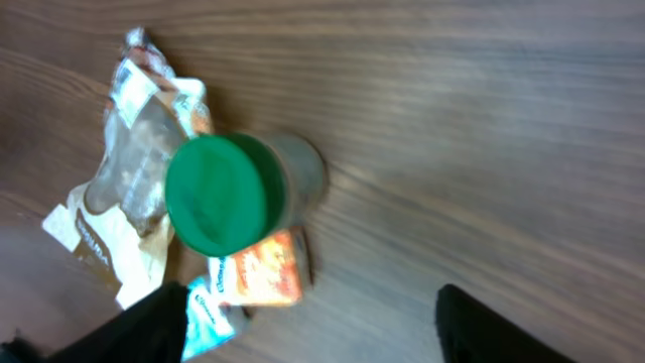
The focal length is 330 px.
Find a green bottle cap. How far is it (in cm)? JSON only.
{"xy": [225, 179], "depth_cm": 16.3}
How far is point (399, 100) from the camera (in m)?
0.207
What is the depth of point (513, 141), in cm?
18.6
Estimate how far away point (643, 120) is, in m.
0.163
